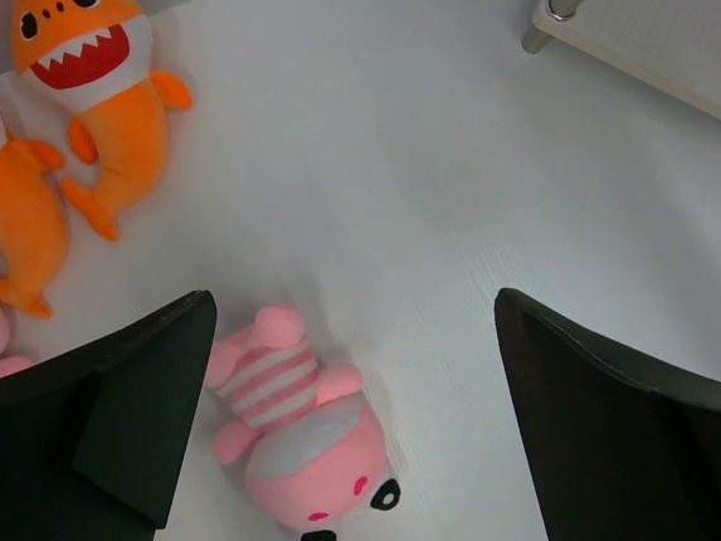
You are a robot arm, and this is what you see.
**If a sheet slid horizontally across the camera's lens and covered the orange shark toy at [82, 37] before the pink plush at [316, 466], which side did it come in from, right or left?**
left

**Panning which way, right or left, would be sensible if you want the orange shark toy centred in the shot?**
left

